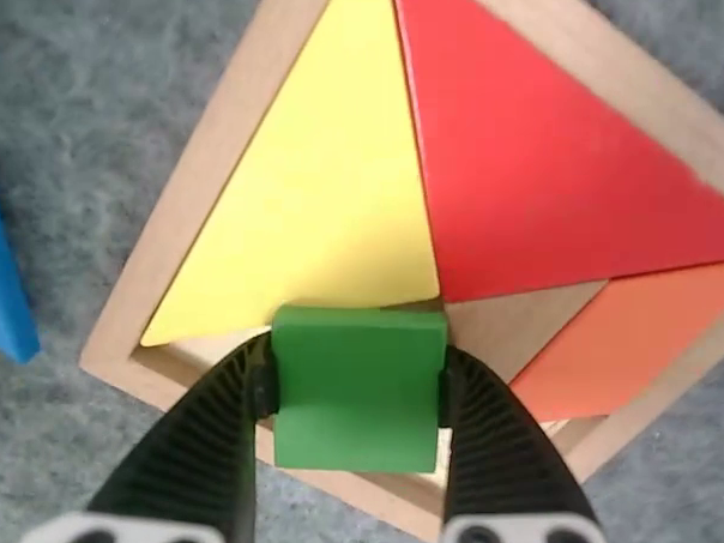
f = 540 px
From the camera's point of view, is the spot at pixel column 689, row 406 more than 10 in away? -> no
The spot at pixel column 180, row 416 vs the spot at pixel column 284, row 367: is the first one farther from the camera? -> no
How far into the scene is the spot at pixel column 8, row 303, counting from the camera? -> 4.9 in
Depth reading at the spot at pixel column 657, row 203? -> 4.3 in
